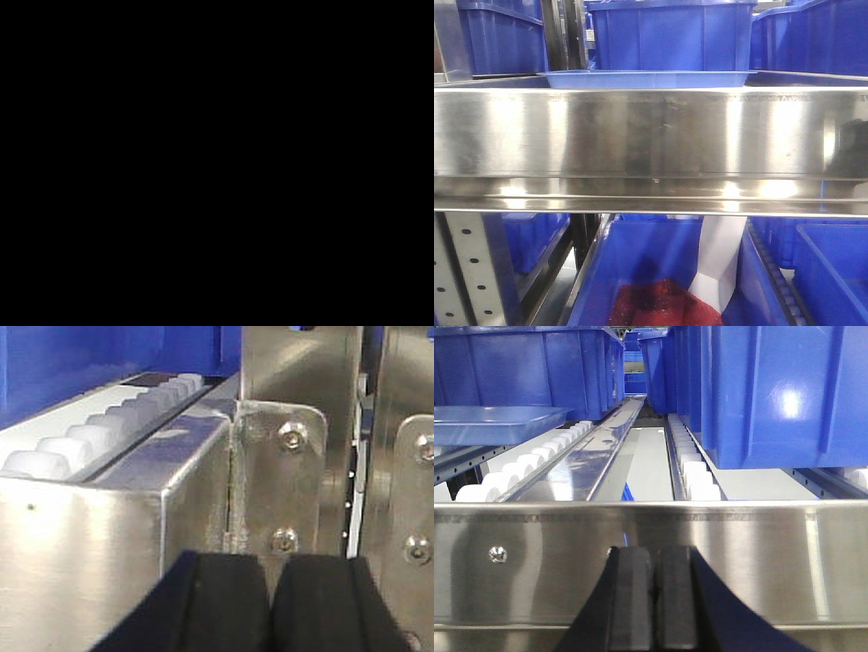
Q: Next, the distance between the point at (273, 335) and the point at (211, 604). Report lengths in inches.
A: 8.4 inches
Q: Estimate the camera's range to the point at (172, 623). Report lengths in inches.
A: 3.5 inches
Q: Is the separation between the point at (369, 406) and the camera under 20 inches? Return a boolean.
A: True
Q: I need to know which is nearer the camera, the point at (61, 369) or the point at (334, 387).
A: The point at (334, 387)
